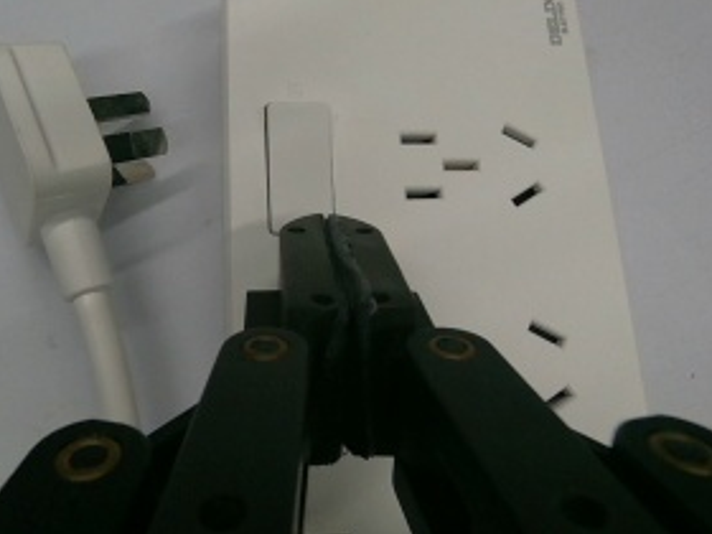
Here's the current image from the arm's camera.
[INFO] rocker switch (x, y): 298,166
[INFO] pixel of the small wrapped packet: Not in this picture.
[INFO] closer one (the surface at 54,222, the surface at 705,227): surface at 54,222
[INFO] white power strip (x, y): 436,209
